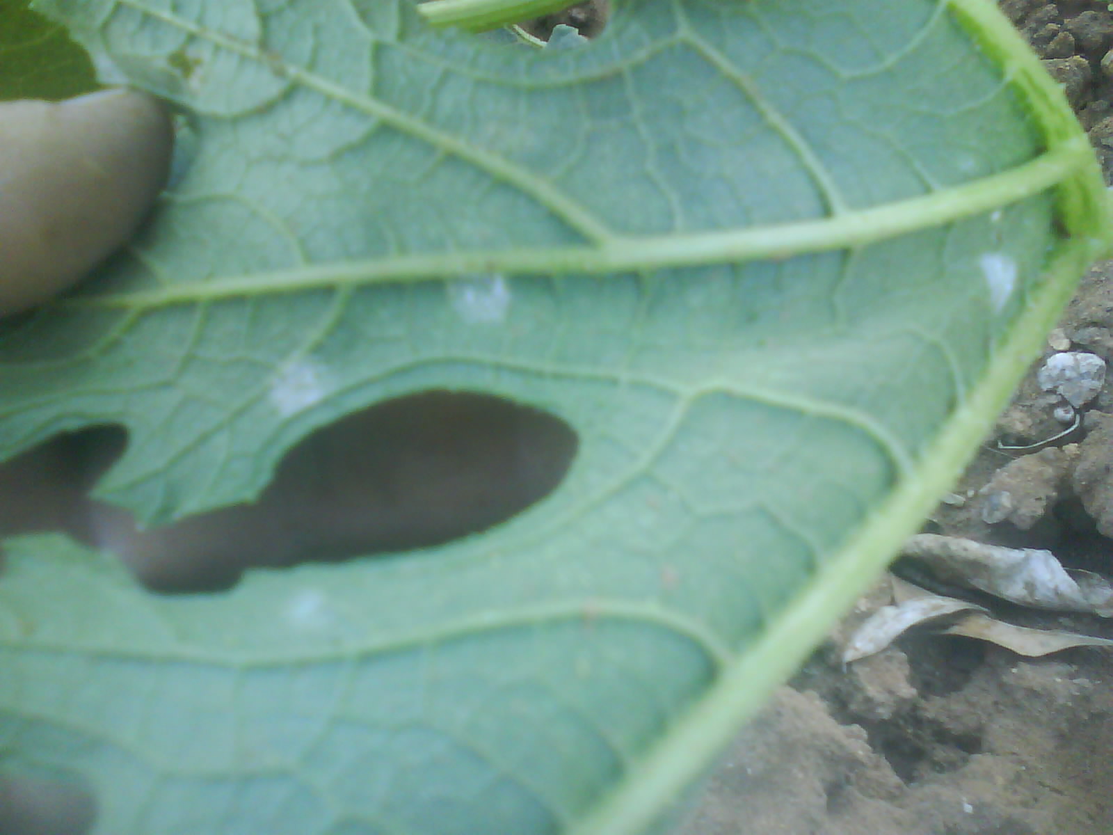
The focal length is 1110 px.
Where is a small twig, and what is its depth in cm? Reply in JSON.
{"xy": [1046, 439], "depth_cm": 24.4}
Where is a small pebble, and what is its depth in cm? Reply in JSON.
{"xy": [1073, 376], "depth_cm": 24.5}
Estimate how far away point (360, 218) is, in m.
0.157
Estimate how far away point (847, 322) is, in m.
0.158
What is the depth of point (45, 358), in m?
0.162
